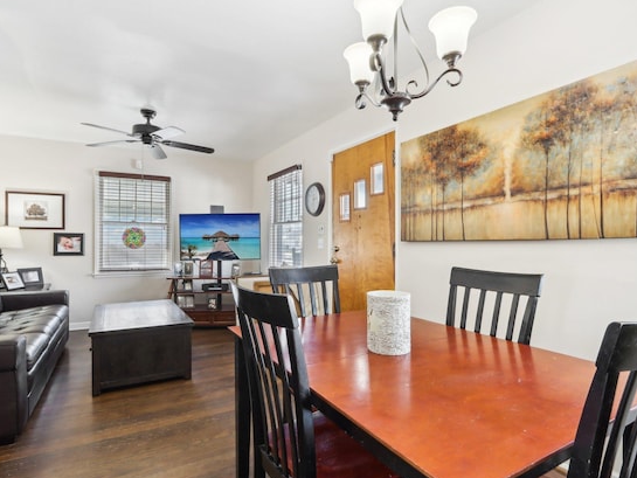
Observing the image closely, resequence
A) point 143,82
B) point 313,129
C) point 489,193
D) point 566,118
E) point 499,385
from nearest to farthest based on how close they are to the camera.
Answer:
point 499,385 → point 566,118 → point 489,193 → point 143,82 → point 313,129

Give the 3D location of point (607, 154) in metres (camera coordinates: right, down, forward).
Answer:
(1.36, -0.40, 1.73)

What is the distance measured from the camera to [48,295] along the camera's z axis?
3.56 m

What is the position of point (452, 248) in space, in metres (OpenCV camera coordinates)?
(0.94, 0.07, 2.49)

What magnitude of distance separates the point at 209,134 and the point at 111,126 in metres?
1.12

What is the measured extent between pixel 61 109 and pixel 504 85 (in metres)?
3.93

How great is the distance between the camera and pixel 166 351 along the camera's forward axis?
283 cm

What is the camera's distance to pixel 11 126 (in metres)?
3.85

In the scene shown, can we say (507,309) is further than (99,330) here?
No

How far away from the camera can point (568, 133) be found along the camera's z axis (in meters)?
1.86

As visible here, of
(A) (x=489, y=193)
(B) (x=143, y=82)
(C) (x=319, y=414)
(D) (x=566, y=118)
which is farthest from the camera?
(B) (x=143, y=82)

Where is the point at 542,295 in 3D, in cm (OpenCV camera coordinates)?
(126, 32, 203)

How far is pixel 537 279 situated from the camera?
1612 mm

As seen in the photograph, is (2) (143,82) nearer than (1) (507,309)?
No

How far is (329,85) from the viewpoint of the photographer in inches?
117

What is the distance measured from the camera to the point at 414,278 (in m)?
2.78

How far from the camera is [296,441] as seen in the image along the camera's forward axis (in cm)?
104

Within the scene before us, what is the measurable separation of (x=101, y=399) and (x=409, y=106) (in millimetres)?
3279

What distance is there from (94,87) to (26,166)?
2390 mm

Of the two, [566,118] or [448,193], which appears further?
[448,193]

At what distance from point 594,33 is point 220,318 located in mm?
4471

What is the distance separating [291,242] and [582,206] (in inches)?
130

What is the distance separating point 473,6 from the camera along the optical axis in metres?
2.04
